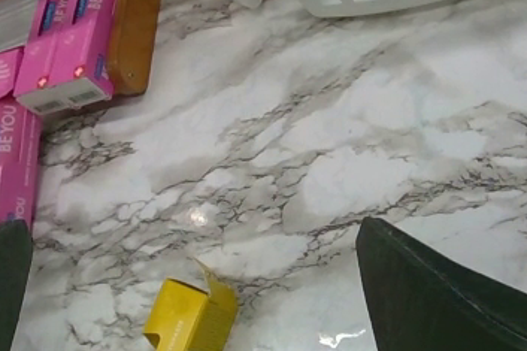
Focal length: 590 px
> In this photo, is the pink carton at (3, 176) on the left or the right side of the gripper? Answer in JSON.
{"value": "left"}
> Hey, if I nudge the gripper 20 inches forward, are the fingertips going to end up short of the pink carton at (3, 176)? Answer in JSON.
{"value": false}
